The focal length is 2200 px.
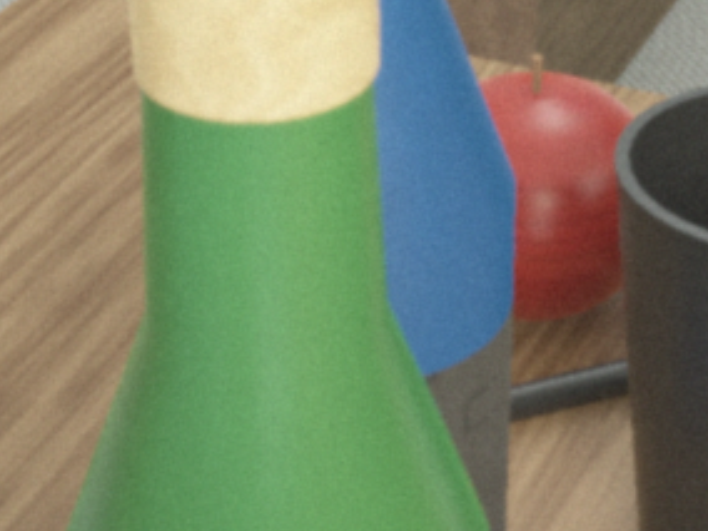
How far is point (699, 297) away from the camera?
444 millimetres

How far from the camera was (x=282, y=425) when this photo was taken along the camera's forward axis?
0.906 feet

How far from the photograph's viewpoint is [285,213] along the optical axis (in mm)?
263

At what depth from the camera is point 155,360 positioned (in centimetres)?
28.2

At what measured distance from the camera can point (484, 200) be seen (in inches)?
14.77
